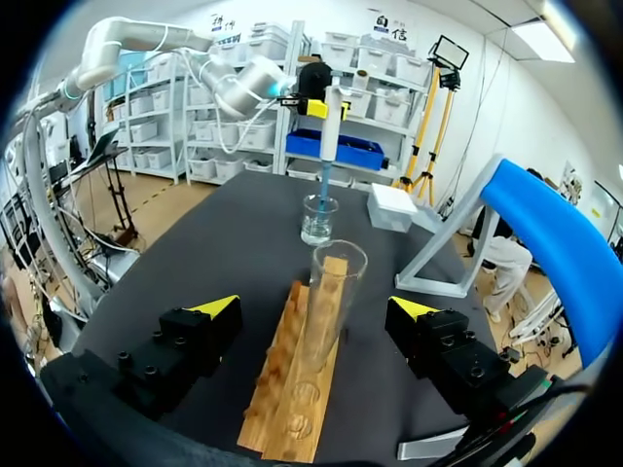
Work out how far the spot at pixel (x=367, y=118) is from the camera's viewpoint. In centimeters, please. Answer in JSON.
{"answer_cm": 149.0}
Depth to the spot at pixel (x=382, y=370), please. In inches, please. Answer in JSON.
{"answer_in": 8.2}
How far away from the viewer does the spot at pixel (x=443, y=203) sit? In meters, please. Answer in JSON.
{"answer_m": 2.233}
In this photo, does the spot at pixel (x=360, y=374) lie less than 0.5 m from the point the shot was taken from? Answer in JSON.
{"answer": true}
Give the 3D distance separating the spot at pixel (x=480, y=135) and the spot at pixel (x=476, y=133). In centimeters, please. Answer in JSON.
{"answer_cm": 6.7}
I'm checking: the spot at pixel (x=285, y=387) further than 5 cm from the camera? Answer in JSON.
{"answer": true}
